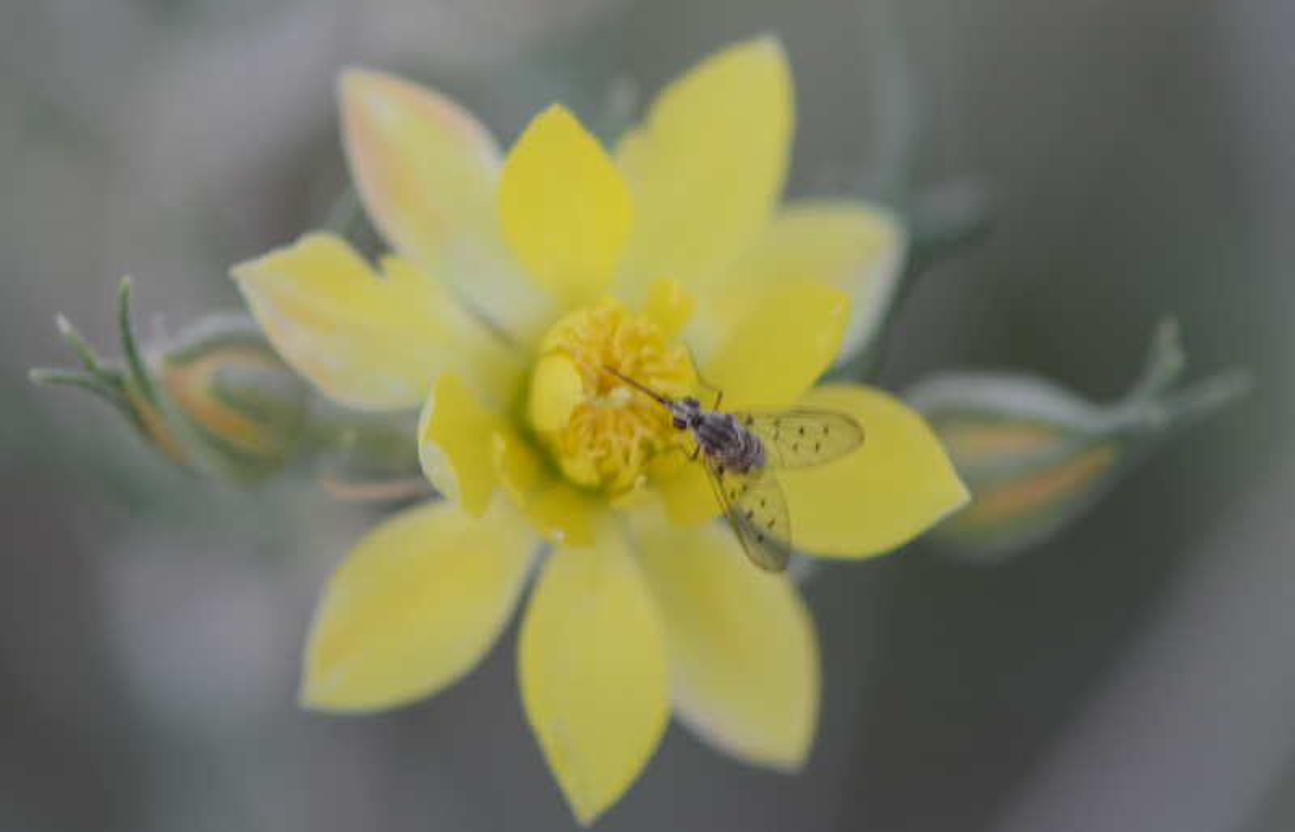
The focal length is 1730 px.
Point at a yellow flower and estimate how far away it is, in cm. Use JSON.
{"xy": [577, 428], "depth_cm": 7.3}
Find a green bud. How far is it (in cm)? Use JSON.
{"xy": [1051, 444], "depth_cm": 7.9}
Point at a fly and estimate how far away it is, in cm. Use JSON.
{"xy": [755, 462], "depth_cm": 7.6}
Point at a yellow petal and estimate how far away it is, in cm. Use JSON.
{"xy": [593, 670], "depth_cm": 7.2}
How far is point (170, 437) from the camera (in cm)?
7.1
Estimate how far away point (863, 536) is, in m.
0.070
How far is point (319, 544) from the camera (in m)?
0.104
